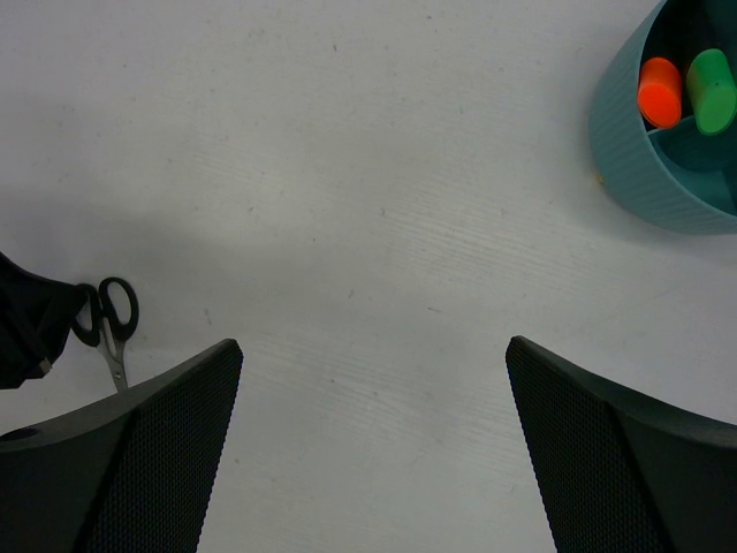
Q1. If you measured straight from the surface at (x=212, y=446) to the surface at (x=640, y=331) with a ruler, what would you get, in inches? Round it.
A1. Estimated: 12in.

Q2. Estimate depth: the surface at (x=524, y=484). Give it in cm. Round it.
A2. It's roughly 33cm from the lens.

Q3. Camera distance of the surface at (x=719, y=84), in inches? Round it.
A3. 8in.

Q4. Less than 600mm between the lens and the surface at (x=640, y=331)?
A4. Yes.

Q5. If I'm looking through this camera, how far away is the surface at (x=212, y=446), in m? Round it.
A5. 0.12m from the camera.

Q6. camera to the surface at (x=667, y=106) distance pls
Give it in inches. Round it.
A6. Around 9in.

